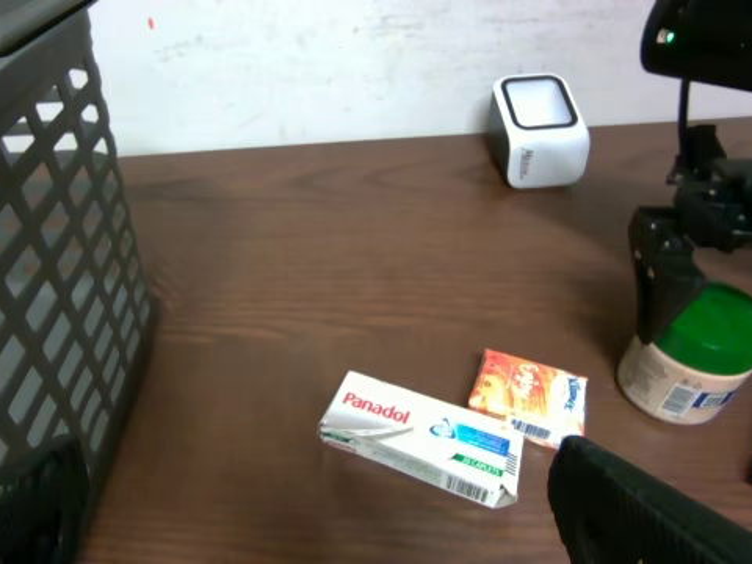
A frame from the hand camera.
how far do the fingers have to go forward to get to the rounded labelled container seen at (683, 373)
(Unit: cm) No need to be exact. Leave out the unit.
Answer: 19
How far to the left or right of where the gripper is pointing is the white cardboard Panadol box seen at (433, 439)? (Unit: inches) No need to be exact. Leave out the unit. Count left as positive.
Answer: -3
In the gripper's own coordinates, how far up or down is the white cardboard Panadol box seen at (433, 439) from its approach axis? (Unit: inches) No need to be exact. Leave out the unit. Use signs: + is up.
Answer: -7
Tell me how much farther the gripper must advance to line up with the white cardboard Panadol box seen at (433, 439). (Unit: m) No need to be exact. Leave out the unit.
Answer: 0.18
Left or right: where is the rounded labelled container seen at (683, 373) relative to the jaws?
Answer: right
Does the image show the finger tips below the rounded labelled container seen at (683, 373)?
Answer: yes
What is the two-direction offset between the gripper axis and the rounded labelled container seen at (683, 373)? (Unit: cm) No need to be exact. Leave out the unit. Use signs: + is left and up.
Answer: (-23, -12)
